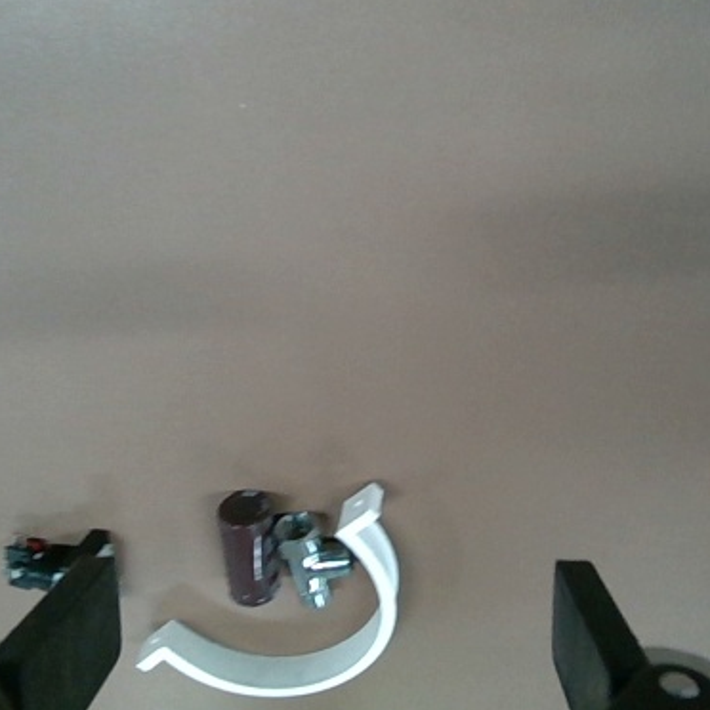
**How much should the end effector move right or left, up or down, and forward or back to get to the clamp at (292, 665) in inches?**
left by 1.8 inches; down by 7.1 inches; forward by 11.3 inches

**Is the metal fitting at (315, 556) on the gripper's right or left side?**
left

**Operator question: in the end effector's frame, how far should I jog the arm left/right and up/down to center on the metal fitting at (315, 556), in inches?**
left by 1.1 inches; down by 3.5 inches

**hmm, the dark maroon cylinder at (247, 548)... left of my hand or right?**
left

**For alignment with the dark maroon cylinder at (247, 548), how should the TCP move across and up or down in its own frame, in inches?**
left by 2.5 inches; down by 3.2 inches

